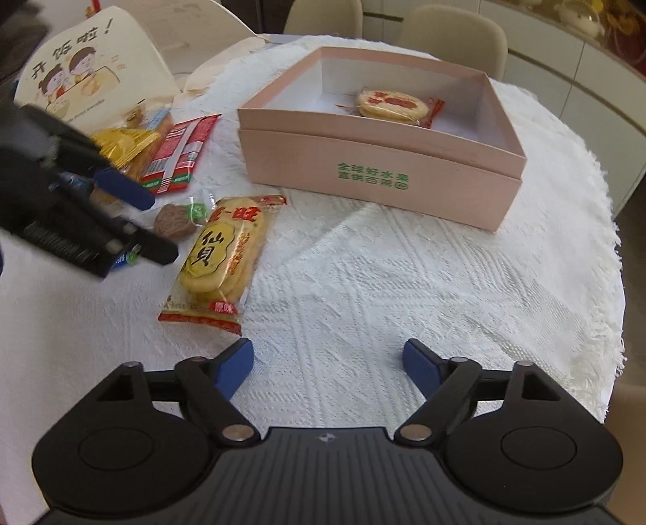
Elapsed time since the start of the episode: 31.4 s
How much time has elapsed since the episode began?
31.4 s have elapsed since the episode began.
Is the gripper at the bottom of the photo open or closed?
The gripper is open, with its two blue-tipped jaws spread apart.
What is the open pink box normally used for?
Holding or packing items.
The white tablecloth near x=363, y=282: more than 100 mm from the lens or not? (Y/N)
Y
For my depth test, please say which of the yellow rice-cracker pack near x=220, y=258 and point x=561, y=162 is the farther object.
point x=561, y=162
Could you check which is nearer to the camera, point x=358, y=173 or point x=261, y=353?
point x=261, y=353
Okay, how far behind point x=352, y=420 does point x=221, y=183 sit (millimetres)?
98
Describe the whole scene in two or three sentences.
A table covered with a textured white cloth holds an open pink box with a wrapped snack inside, and several more packaged snacks lie to the left of it. A black gripper with blue tips is in the foreground, and part of another dark robotic arm reaches in from the left. Pale chairs and white cabinets are in the background.
